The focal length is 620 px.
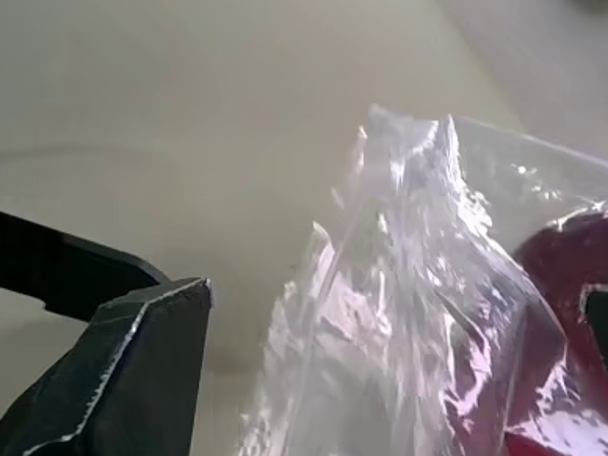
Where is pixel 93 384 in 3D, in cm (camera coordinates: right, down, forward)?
(-2.2, 1.6, 6.6)

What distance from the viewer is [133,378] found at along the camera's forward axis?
0.070m

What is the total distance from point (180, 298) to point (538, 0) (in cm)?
43.4

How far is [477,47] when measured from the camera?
0.394 m

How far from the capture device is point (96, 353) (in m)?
0.072

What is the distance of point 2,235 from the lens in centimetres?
18.8

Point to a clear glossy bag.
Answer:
(411,318)

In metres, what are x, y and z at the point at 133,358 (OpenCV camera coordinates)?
(-0.019, 0.015, 0.071)

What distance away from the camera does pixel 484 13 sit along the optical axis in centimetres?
42.4

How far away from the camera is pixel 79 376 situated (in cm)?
6.8

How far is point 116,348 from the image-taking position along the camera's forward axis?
0.072m

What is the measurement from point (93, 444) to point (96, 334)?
0.018 metres

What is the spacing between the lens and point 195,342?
0.100m
